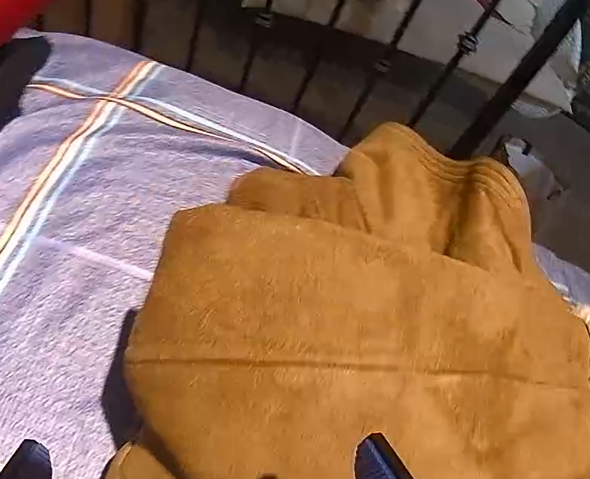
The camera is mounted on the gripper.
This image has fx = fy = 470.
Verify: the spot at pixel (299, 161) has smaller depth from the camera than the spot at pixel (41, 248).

nope

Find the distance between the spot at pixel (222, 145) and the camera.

15.7 in

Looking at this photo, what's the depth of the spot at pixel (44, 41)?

16.0 in

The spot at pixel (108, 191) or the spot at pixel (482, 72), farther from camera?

the spot at pixel (482, 72)

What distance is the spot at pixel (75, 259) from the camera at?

11.4 in

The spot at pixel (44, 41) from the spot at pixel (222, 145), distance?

9.3 in

